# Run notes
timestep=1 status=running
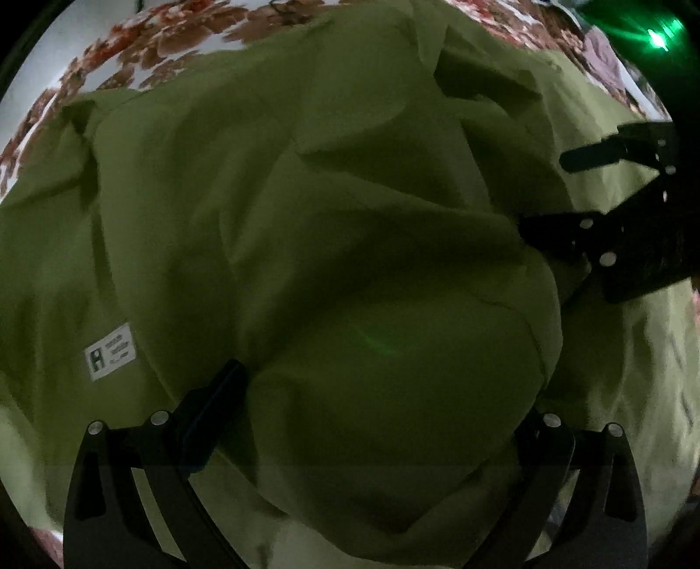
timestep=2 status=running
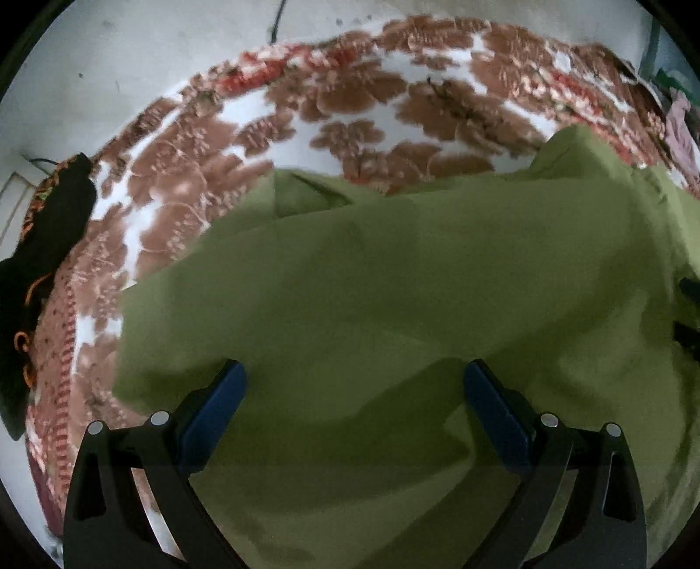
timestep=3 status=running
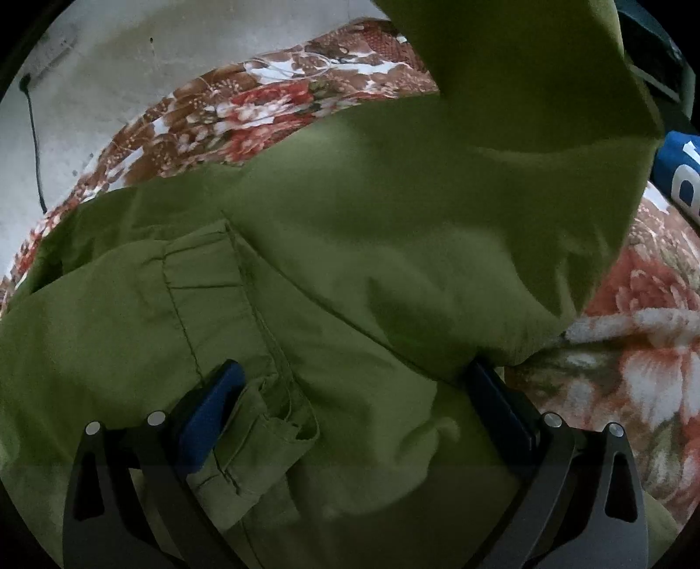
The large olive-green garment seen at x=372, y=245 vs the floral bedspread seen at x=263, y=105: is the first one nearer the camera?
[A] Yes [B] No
A
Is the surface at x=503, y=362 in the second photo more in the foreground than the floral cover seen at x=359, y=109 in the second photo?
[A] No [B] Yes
B
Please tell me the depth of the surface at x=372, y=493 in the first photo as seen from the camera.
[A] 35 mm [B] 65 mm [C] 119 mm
B
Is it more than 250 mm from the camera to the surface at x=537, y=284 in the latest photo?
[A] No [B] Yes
A
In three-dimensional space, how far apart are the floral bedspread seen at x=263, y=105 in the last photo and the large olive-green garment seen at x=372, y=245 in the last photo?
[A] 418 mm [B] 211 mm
A
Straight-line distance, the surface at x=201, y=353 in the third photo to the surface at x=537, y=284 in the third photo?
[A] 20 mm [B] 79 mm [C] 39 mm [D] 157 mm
D
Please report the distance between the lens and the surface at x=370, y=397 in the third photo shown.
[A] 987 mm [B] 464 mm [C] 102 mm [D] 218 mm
C
